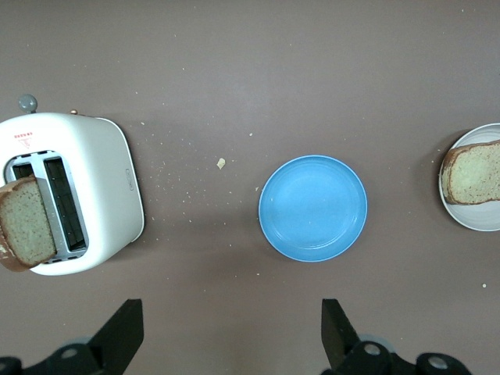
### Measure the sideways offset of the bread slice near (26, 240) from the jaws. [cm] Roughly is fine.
Left by 27 centimetres.

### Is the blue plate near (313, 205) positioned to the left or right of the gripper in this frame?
Right.

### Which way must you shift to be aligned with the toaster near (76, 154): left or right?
Left.

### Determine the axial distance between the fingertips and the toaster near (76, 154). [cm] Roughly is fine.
24 centimetres.

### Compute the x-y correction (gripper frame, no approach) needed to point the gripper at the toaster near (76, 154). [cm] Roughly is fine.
Left by 22 centimetres, then up by 9 centimetres.

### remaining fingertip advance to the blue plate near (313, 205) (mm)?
403 millimetres.

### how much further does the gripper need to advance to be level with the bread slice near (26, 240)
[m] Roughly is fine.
0.20 metres.

